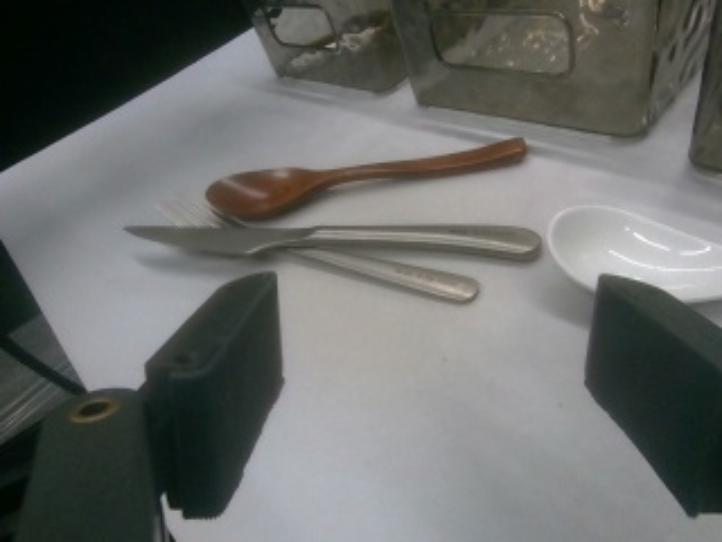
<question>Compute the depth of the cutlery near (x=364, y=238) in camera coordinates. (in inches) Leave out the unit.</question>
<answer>9.3</answer>
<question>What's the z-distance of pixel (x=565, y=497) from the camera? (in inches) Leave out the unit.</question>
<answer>5.5</answer>
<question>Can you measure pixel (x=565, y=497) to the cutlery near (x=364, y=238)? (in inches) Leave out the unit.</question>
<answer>5.5</answer>
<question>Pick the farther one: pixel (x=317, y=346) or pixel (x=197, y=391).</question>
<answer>pixel (x=317, y=346)</answer>
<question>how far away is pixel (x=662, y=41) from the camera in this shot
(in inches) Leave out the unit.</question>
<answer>8.1</answer>
